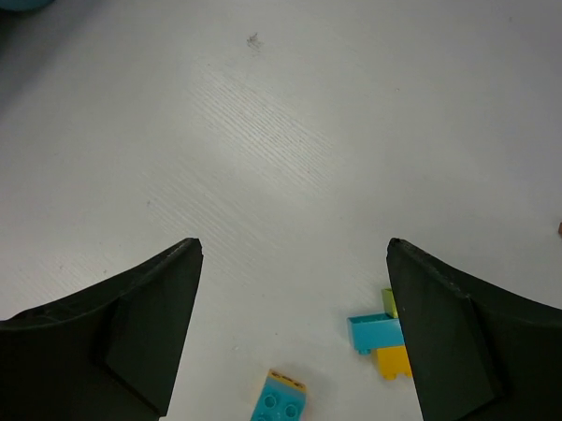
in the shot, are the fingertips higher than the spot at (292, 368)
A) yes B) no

A

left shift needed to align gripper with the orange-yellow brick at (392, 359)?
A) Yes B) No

B

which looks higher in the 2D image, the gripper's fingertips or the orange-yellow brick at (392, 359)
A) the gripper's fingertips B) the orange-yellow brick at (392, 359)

A

